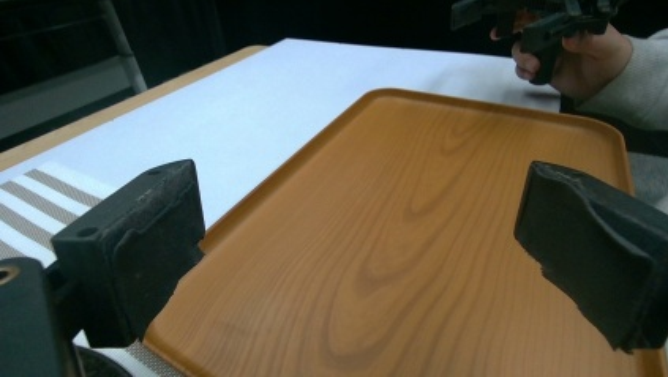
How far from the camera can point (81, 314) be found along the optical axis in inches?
2.41

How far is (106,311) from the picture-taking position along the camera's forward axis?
62mm

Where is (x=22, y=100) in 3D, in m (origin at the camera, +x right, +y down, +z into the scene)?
(-1.243, -0.353, 1.362)

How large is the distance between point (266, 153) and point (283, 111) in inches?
4.04

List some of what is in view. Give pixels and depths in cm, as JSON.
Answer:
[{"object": "tray", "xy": [411, 235], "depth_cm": 25.0}]

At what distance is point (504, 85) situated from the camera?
46.9cm

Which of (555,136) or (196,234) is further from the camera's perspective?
(555,136)

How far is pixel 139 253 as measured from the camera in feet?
0.22

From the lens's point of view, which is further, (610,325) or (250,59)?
(250,59)

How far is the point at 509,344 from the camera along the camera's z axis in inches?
7.23

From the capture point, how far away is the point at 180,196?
0.08m

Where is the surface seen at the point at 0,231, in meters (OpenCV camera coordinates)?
(-0.275, 0.035, 0.282)

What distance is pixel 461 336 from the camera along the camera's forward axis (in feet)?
0.62

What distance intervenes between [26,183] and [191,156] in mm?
159

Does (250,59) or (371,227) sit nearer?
(371,227)

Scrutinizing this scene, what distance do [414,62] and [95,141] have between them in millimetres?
476

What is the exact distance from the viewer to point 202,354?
0.19m

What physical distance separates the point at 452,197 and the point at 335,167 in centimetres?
10.9
